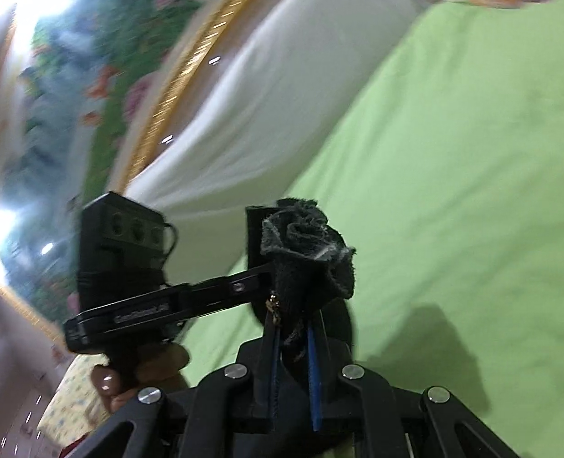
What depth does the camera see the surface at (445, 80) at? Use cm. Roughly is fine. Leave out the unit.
27
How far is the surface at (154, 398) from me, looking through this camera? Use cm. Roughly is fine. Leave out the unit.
7
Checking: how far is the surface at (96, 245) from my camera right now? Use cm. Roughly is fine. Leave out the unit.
17
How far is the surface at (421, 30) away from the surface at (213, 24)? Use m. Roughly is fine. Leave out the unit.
0.53
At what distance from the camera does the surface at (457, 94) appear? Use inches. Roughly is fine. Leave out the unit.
9
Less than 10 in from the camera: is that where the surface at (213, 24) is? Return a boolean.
false
